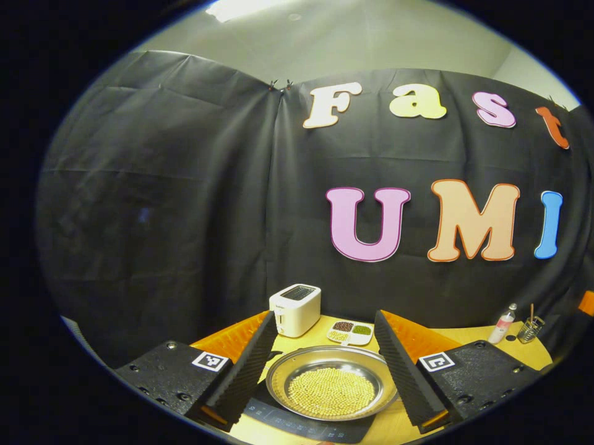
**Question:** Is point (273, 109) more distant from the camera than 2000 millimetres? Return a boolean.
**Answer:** False

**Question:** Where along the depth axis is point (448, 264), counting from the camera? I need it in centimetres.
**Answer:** 49.5 centimetres, roughly.

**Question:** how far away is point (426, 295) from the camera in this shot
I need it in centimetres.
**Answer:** Roughly 53.1 centimetres from the viewpoint.

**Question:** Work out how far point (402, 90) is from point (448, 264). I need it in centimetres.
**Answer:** I get 79.3 centimetres.

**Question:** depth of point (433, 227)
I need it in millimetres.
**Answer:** Around 525 millimetres.

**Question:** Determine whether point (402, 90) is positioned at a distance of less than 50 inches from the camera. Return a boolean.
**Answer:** True

